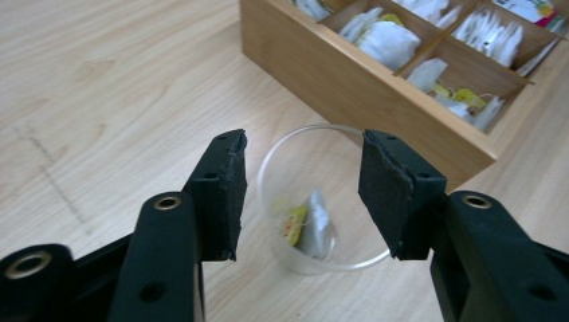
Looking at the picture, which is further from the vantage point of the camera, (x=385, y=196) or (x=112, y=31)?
(x=112, y=31)

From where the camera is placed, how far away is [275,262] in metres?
0.203

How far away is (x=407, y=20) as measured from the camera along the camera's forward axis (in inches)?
9.23

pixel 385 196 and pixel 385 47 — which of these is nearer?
pixel 385 196

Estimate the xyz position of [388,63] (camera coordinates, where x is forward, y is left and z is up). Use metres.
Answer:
(0.229, -0.082, 0.077)

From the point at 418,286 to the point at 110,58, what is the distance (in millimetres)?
335

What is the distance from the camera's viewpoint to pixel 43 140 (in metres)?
0.236

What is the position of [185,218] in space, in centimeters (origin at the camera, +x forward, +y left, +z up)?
(6.9, 2.3, -1.3)

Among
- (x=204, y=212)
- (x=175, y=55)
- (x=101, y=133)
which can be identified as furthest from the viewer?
(x=175, y=55)

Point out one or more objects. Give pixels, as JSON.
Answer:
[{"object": "clear plastic cup", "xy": [321, 201]}, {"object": "white tea bag", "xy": [317, 227]}]

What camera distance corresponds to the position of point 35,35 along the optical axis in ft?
0.960

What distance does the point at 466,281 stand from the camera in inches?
2.77

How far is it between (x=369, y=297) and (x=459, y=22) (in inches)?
8.66

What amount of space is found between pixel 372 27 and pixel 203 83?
157mm

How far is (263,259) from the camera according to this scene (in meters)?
0.203

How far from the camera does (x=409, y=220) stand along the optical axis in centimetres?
8.2

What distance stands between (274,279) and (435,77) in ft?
0.662

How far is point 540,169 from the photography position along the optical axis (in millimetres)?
256
